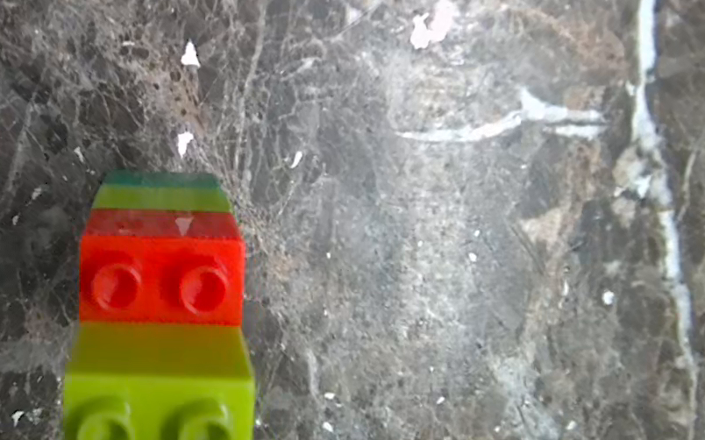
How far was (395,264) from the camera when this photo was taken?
0.232m

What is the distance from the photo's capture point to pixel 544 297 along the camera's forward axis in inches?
9.94

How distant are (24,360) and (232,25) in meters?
0.137

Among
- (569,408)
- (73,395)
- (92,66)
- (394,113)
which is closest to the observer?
(73,395)

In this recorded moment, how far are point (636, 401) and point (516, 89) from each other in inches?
4.87

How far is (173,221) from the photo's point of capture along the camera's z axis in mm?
120

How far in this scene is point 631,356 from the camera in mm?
269

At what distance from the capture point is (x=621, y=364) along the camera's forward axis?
268mm

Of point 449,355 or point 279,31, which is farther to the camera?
point 449,355

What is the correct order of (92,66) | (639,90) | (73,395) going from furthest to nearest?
(639,90)
(92,66)
(73,395)

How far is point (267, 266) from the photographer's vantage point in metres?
0.218

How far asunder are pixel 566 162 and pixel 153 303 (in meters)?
0.176

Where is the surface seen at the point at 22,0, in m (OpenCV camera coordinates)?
(-0.108, -0.068, 0.170)

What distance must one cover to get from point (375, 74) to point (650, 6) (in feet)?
0.316

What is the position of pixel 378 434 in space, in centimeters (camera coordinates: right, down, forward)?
(0.6, 7.5, 24.6)

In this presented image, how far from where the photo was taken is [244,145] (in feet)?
0.672

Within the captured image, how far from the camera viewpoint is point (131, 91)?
0.188m

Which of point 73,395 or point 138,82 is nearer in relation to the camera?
point 73,395

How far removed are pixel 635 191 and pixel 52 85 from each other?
21.1 cm

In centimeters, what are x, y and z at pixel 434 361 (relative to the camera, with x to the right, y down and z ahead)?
(2.6, 4.8, 24.6)

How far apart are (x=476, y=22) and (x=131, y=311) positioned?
0.161 m

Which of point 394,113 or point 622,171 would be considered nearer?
point 394,113

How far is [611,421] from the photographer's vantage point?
27.3cm
